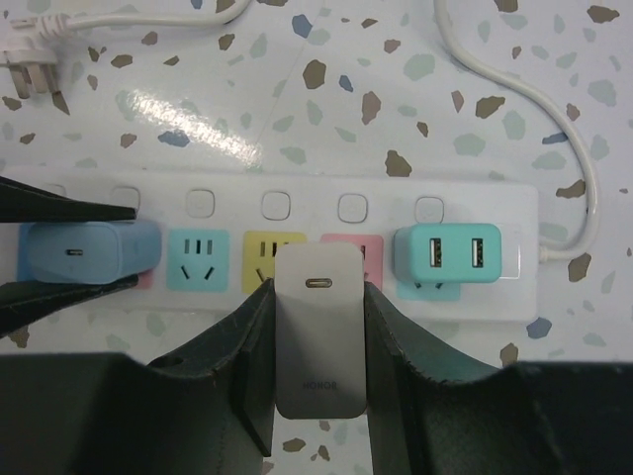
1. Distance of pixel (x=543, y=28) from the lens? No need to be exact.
Approximately 24 centimeters.
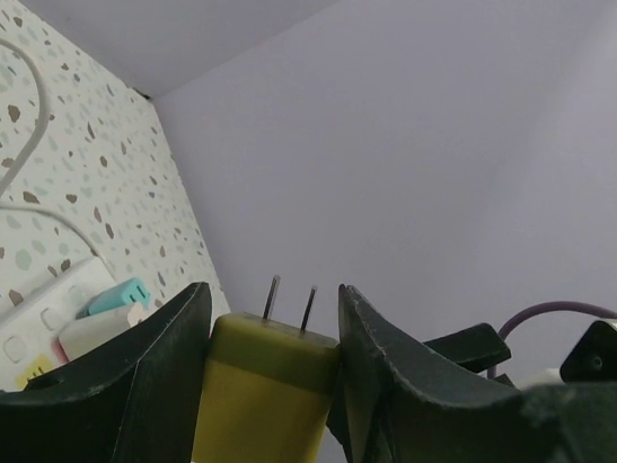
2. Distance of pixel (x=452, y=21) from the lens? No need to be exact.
Approximately 80 centimeters.
